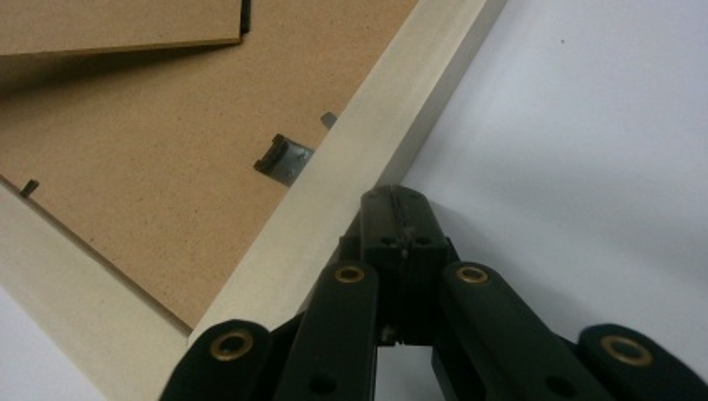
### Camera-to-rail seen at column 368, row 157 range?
10.8 cm

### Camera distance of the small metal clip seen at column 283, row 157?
13.5 cm

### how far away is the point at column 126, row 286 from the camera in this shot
12.8 cm

